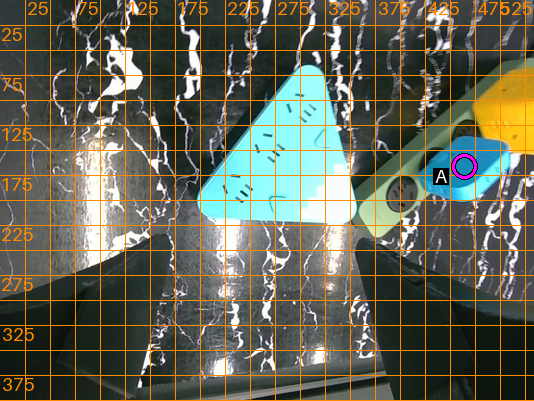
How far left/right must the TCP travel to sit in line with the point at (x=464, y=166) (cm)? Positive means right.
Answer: 17.2
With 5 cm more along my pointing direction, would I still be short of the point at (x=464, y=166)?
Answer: yes
